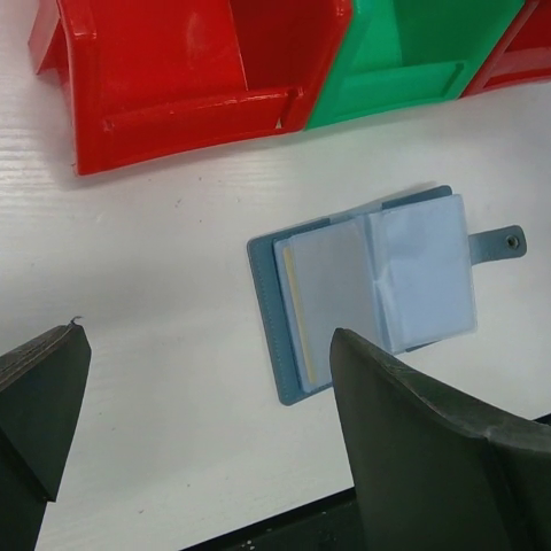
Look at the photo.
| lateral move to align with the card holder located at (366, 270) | Right: 9.5cm |
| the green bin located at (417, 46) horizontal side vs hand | Right |
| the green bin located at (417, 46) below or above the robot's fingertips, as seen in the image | Above |
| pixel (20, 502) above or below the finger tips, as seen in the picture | Below |
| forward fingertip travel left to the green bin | 20.0cm |
